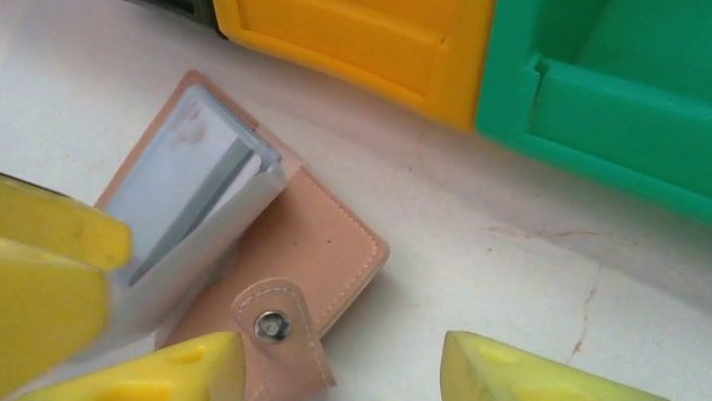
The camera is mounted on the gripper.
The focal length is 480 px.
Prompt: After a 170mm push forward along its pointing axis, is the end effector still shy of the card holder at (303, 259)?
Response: No.

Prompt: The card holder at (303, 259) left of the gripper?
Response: Yes.

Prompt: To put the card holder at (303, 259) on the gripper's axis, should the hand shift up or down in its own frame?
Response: Down.

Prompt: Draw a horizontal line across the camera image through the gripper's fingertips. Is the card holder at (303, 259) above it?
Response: Yes.

